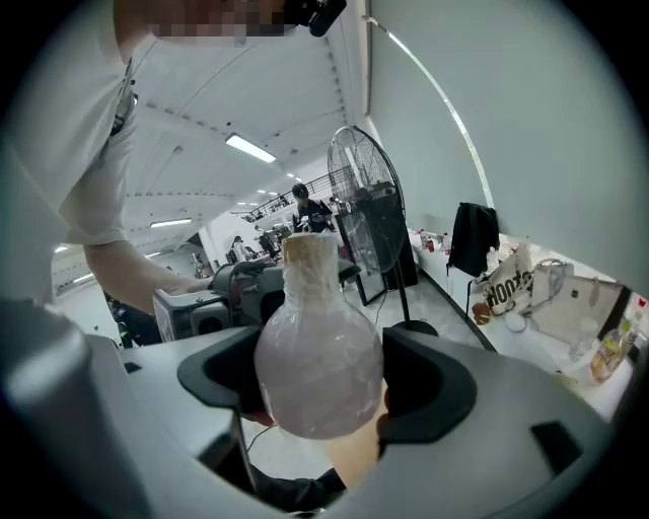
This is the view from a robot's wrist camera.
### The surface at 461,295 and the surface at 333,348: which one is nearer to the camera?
The surface at 333,348 is nearer the lens.

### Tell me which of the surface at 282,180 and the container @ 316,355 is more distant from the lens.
The surface at 282,180, by depth.

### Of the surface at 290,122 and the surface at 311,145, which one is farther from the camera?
I'd go with the surface at 311,145.

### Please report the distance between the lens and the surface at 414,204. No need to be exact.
Depth: 189 centimetres.

